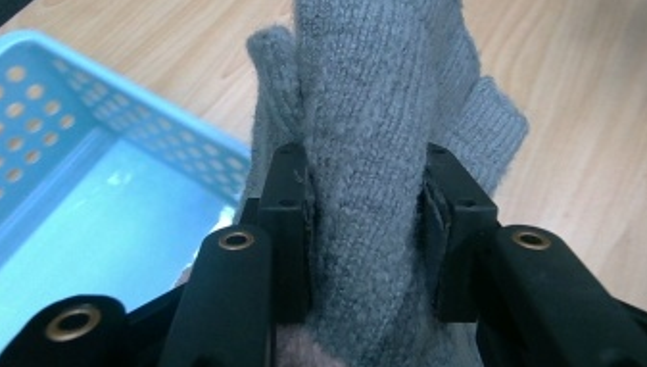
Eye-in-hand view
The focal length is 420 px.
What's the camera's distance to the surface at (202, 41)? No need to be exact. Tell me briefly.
The surface at (202, 41) appears at a camera distance of 33 cm.
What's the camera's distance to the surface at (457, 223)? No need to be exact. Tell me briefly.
The surface at (457, 223) appears at a camera distance of 8 cm.
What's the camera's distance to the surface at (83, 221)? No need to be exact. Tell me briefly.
The surface at (83, 221) appears at a camera distance of 27 cm.
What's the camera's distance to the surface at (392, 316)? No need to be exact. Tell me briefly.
The surface at (392, 316) appears at a camera distance of 9 cm.
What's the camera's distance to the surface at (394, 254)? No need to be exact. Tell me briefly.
The surface at (394, 254) appears at a camera distance of 9 cm.
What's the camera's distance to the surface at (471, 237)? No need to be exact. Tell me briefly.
The surface at (471, 237) appears at a camera distance of 8 cm.
